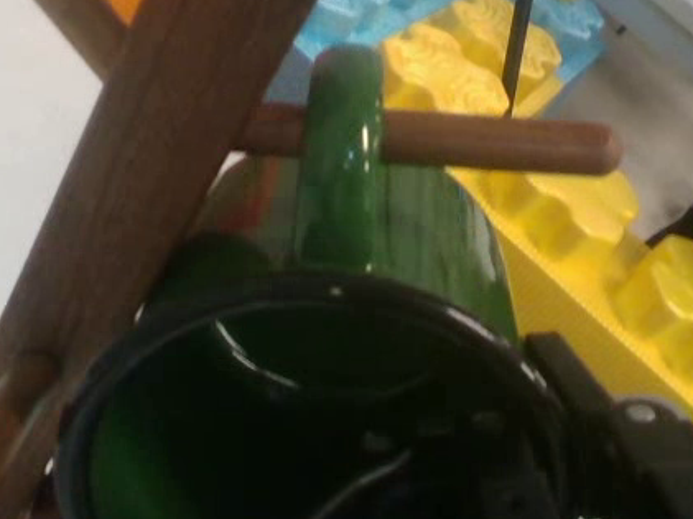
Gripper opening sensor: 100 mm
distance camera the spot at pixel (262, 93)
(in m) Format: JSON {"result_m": 0.16}
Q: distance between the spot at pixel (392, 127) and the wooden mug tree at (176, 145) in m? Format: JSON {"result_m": 0.04}
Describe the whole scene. A shiny green mug with a dark rim hangs by its handle on a peg of a brown wooden rack. Behind it are bright yellow and blue objects with raised molded shapes. Dark parts, probably of the gripper, show at the lower right.
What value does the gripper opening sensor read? 100 mm
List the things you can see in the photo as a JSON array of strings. ["green mug", "wooden mug rack", "yellow molded tray", "blue molded tray", "black gripper part"]
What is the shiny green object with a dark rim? It is a mug.
